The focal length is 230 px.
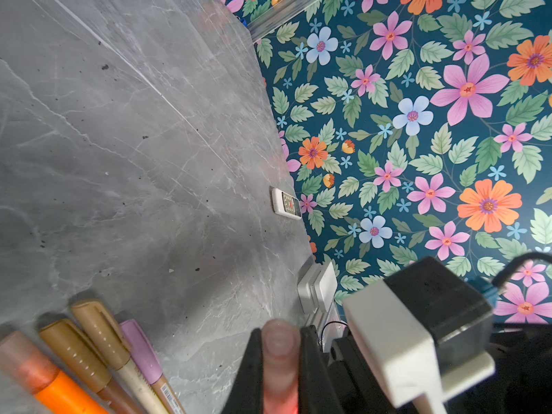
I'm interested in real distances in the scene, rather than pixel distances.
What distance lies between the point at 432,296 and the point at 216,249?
287 mm

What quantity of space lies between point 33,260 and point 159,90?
22.5 centimetres

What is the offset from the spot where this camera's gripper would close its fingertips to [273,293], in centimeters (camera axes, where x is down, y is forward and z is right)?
(10.2, 33.9, -0.8)

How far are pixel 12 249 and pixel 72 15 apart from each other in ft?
0.705

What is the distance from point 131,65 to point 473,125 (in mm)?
681

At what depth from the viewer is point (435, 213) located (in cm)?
58.8

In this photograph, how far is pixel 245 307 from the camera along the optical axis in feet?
1.155

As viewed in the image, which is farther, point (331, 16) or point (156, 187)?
point (331, 16)

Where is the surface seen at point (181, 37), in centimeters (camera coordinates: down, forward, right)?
(-25.0, 37.4, -14.8)

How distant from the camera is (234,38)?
0.550m

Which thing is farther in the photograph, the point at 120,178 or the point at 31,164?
the point at 120,178

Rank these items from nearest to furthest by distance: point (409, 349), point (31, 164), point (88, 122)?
point (409, 349) < point (31, 164) < point (88, 122)

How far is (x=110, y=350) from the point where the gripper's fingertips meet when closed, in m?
0.165

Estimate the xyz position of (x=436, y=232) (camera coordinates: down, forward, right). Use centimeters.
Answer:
(6.3, 59.4, 42.8)

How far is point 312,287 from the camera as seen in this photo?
1.702 ft

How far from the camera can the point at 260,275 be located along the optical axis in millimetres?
408

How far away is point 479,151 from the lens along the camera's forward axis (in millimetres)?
528

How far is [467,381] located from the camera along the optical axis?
0.087m

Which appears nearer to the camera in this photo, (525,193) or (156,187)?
(156,187)

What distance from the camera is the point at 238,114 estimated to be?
0.479 m

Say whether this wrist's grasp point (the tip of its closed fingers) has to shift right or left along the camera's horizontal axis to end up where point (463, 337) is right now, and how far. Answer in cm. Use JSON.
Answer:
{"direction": "right", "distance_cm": 5.9}

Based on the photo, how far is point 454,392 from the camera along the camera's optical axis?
0.287 feet

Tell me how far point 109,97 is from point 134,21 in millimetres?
126

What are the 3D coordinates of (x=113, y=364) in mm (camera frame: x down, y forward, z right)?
(115, 184, -125)

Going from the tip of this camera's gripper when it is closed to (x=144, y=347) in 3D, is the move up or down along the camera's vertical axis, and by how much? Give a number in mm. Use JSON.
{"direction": "down", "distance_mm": 63}

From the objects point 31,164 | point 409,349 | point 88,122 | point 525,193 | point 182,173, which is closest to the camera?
point 409,349

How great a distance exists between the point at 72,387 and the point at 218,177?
26.7cm
